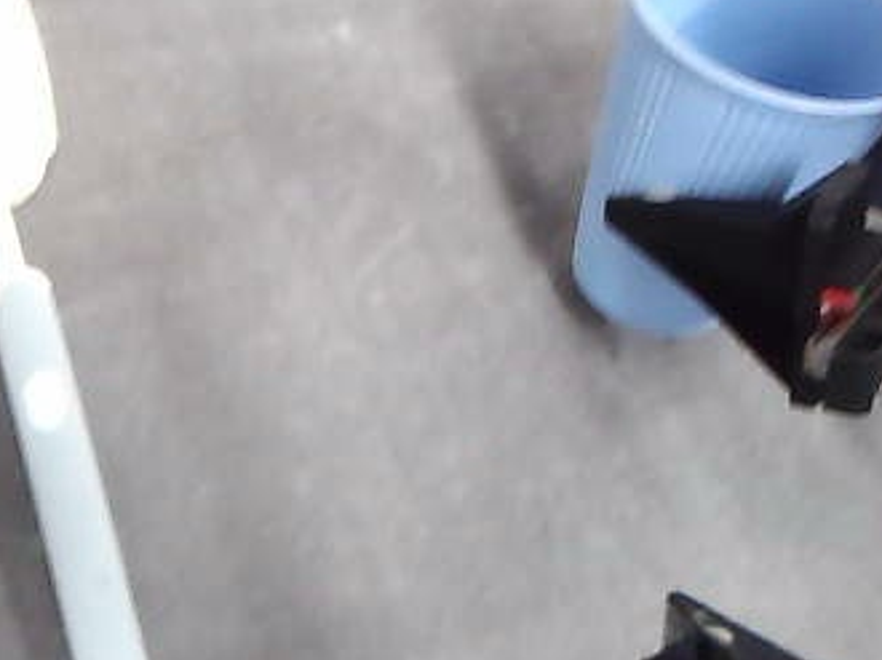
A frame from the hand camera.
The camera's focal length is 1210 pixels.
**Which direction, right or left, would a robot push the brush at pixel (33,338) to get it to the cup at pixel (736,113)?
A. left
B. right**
B

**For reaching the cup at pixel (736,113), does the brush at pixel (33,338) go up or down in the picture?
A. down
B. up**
B

